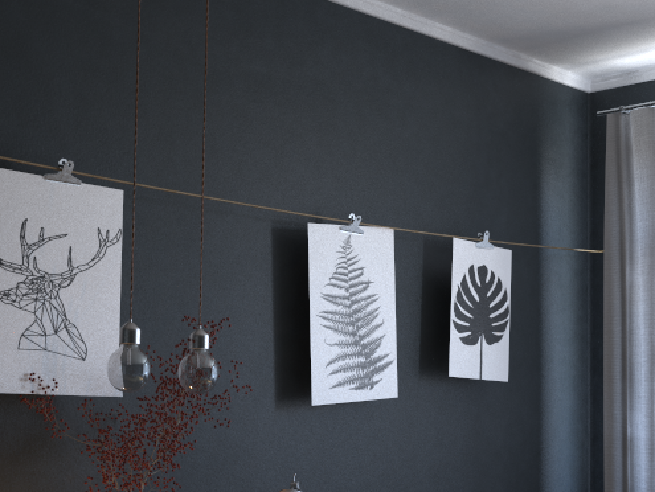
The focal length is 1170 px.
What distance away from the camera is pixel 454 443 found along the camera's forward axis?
16.0ft

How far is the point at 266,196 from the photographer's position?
424 cm

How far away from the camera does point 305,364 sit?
4301 mm

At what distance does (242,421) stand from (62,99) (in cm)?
125

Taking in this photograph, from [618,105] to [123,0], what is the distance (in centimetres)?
276

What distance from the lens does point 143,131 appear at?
12.7ft

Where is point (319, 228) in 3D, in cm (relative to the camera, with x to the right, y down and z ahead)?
(-3, -6, 428)

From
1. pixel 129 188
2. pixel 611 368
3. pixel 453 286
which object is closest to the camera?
pixel 129 188

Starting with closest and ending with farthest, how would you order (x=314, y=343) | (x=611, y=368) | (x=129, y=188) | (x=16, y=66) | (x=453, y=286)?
1. (x=16, y=66)
2. (x=129, y=188)
3. (x=314, y=343)
4. (x=453, y=286)
5. (x=611, y=368)

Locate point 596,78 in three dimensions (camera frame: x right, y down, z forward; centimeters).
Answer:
(130, -81, 577)

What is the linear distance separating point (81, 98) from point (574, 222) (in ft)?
9.13

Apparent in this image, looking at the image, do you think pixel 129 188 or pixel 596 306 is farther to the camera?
pixel 596 306

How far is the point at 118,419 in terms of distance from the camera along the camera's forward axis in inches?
145

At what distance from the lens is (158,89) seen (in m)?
3.93

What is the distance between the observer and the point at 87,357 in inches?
138

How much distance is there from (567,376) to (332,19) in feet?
6.81

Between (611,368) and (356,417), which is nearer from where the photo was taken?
(356,417)

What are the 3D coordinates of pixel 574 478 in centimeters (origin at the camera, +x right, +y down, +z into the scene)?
(117, 109, 549)

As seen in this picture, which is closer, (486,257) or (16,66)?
(16,66)

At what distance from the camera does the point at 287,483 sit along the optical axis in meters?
4.19

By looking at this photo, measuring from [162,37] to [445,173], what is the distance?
4.96ft

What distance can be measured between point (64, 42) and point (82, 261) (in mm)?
694

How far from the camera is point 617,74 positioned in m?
5.70
